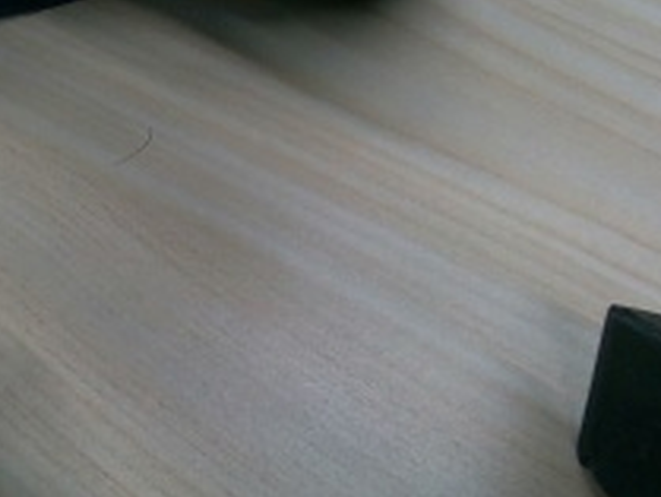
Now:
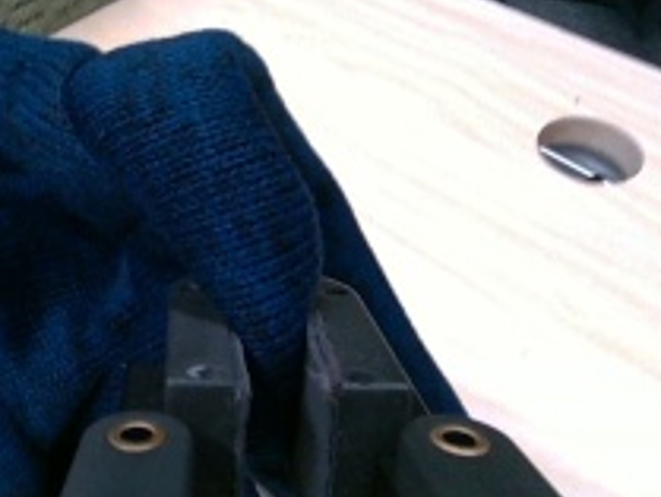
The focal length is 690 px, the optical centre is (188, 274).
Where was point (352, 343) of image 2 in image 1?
on the gripper
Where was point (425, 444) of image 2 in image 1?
on the gripper
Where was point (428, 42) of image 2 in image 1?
out of view
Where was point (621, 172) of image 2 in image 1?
out of view
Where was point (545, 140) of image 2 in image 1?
out of view
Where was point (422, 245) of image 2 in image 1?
out of view
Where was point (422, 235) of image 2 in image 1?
out of view
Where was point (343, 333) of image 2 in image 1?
on the gripper
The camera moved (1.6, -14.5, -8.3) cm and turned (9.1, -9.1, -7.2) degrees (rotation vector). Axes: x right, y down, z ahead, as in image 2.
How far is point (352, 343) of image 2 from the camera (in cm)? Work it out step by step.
In image 1: it moves with the camera, so can't triangulate
Depth by eye ≈ 8.1 cm
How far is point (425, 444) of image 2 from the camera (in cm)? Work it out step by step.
In image 1: it moves with the camera, so can't triangulate
Depth by eye ≈ 6.7 cm
